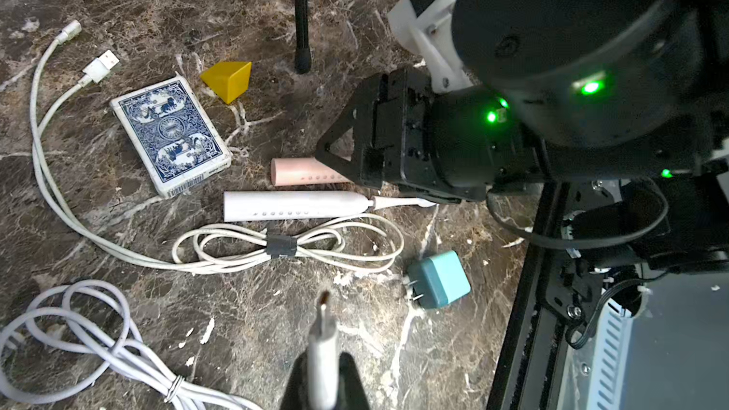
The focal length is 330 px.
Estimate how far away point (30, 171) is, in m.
0.26
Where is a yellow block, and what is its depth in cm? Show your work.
Location: (226, 77)
Endpoints: (213, 91), (247, 61)
Size in pixels = sqrt((247 - 213)^2 + (91 - 61)^2) = 45 px
Actual size: about 4.4 cm
Depth = focal length * actual size / size in pixels = 330 * 4.4 / 45 = 32.3 cm
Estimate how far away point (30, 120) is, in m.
0.26
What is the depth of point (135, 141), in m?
0.27
